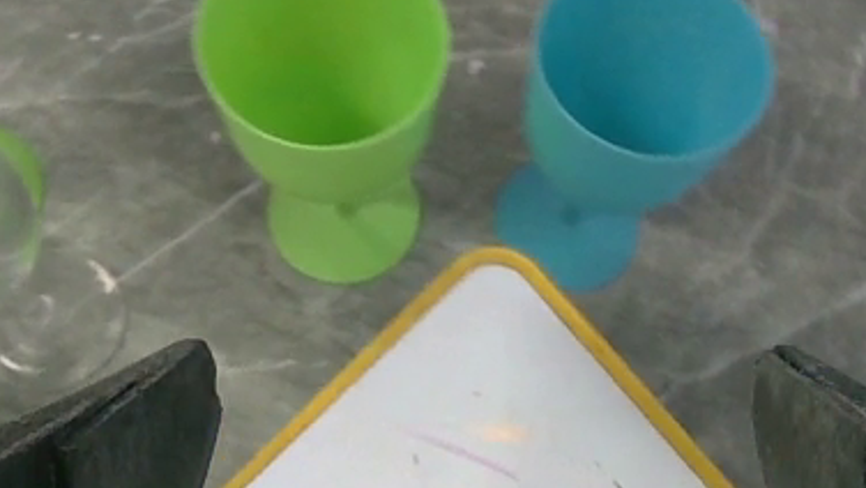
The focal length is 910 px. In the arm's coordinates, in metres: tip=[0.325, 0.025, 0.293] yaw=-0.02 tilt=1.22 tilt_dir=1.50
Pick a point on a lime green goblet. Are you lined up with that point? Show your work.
Lime green goblet: pixel (321, 28)
Where the gripper would land if it went straight down: (444, 466)
Offset right in the picture ≈ -0.053 m
Offset up in the picture ≈ 0.161 m
Picture right, in the arm's axes = (cos(yaw), sin(yaw)) = (cos(-0.02), sin(-0.02)) = (1.000, -0.020)
Picture up, in the arm's axes = (-sin(yaw), cos(yaw)) = (0.020, 1.000)
Move = offset right · picture right + offset up · picture up = -0.053 · (1.000, -0.020) + 0.161 · (0.020, 1.000) = (-0.050, 0.162) m
Target = tip + move = (0.325, 0.025) + (-0.050, 0.162) = (0.275, 0.187) m
Distance to move = √((-0.050)² + 0.162²) = 0.170 m
Lined up (within 0.02 m)? 0.170 ≥ 0.02, so no
